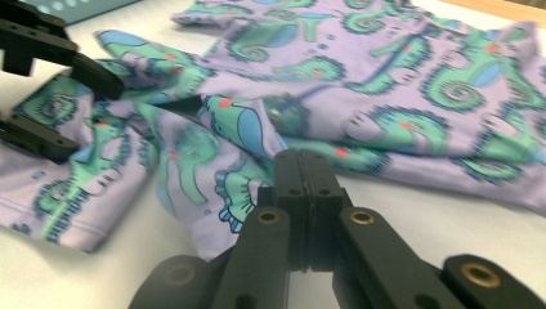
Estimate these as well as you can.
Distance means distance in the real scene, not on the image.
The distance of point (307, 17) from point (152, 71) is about 0.192 m.
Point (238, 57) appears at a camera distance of 0.267 m.
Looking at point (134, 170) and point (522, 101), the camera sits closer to point (134, 170).
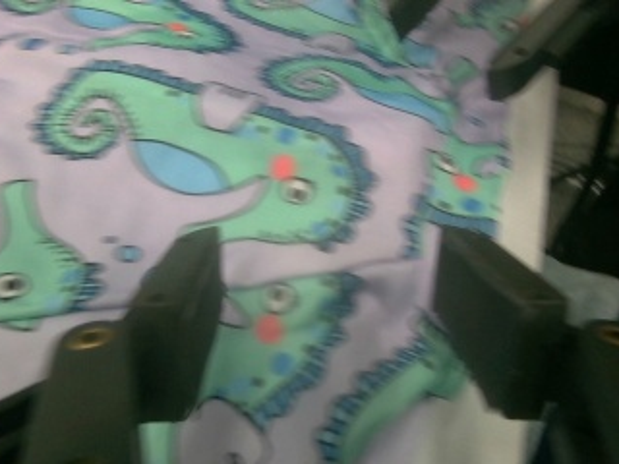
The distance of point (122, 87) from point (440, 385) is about 0.149 m.
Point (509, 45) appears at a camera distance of 0.159 m.
